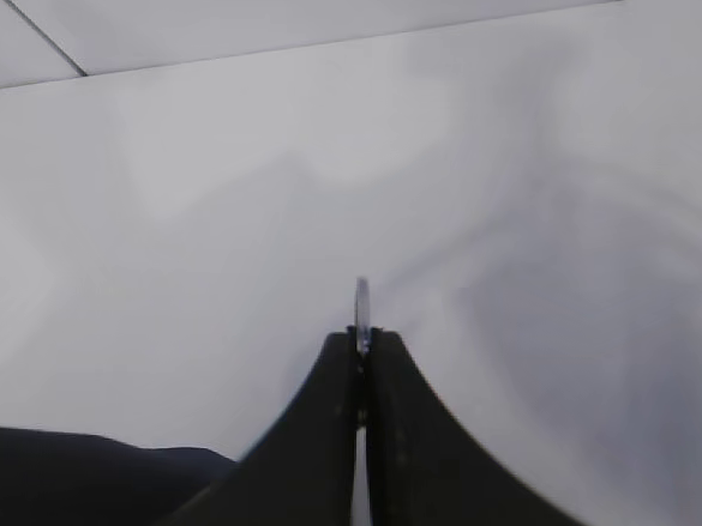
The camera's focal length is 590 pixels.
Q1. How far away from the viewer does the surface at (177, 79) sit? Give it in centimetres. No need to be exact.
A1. Somewhere near 47 cm.

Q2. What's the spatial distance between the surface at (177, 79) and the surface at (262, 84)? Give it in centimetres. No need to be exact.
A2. Best guess: 8 cm.

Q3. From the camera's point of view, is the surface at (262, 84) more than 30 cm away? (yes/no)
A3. yes

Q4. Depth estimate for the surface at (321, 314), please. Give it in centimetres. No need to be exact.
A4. It's about 32 cm away.

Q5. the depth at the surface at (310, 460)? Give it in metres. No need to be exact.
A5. Roughly 0.07 m from the viewpoint.

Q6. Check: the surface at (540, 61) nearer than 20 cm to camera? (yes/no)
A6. no

